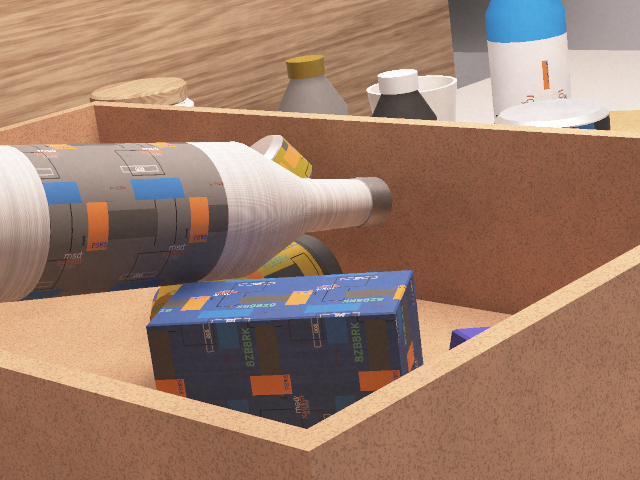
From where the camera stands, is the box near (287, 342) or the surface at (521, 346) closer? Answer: surface at (521, 346)
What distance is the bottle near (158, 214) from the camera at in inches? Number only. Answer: 28.3
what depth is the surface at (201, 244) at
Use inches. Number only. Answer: 29.3
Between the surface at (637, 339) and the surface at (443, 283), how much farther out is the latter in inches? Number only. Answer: 12.9
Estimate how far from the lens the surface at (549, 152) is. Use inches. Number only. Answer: 32.9
